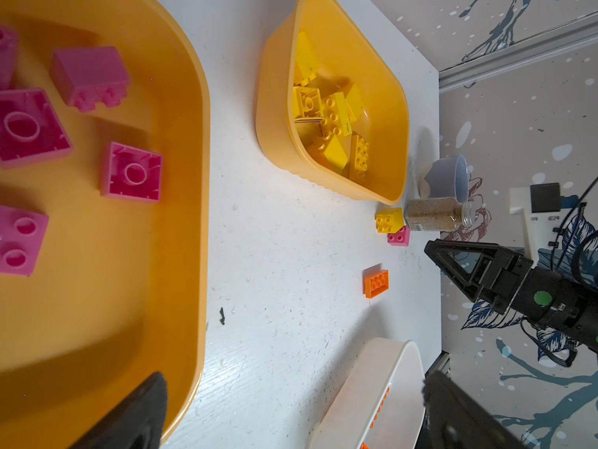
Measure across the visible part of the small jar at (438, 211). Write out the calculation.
Physical span ≈ 5.8 cm
Edges: (438, 198), (438, 230)
Apparent span = 230 − 198 = 32 px
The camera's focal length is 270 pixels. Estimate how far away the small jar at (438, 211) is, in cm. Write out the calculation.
Distance = focal length × physical span ÷ apparent span = 270 × 5.8 ÷ 32 = 48.9 cm
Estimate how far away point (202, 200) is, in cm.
16.9
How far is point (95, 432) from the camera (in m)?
0.067
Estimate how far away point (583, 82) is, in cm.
55.6
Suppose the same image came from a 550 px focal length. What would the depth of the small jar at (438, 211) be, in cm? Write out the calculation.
Distance = focal length × physical span ÷ apparent span = 550 × 5.8 ÷ 32 = 99.7 cm
